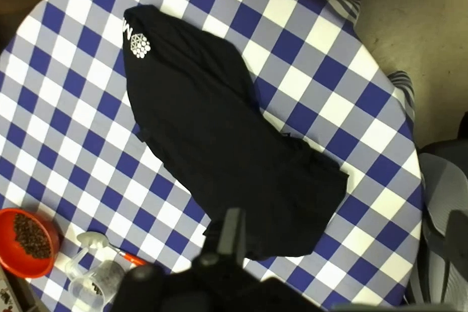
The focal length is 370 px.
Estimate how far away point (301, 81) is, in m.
0.63
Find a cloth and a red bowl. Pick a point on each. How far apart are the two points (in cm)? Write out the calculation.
Cloth: at (250, 169), depth ≈ 65.0 cm
Red bowl: at (27, 267), depth ≈ 84.5 cm
Gap across the image ≈ 56.7 cm
Depth gap = 84.5 - 65.0 = 19.5 cm
Total distance = √(gap across the image² + depth gap²) = √(56.7² + 19.5²) = 60.0 cm
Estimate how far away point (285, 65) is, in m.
0.63
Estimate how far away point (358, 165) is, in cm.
63.8
